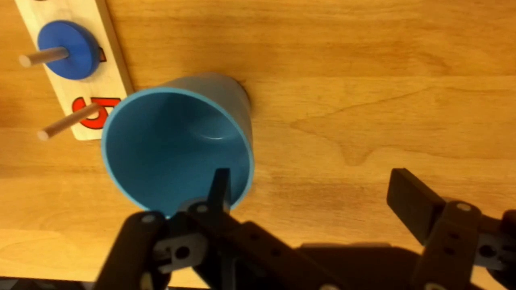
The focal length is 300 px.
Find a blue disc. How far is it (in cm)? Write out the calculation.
Pixel: (78, 50)
Edge pixels: (52, 70), (84, 28)
Size in the image = √((84 - 52)² + (70 - 28)²) = 53 px
True size ≈ 3.8 cm
Distance from the camera = focal length × true size / size in the image = 300 × 3.8 / 53 = 21.5 cm
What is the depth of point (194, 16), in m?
0.201
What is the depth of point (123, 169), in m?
0.161
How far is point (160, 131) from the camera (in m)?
0.200
